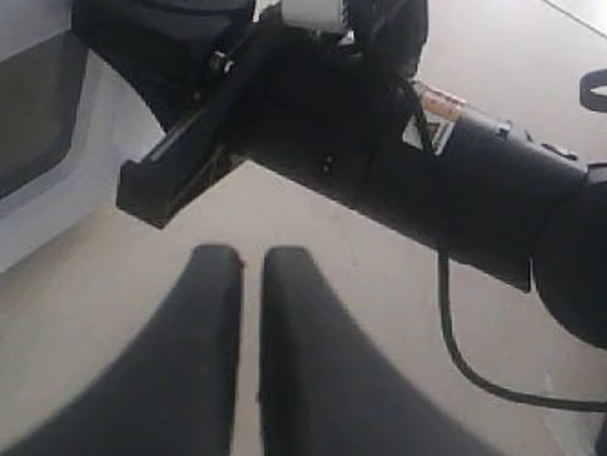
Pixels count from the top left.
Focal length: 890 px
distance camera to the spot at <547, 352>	0.634 meters
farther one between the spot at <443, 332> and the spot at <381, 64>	The spot at <443, 332>
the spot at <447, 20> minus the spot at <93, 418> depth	0.743 meters
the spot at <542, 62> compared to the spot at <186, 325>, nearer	The spot at <186, 325>
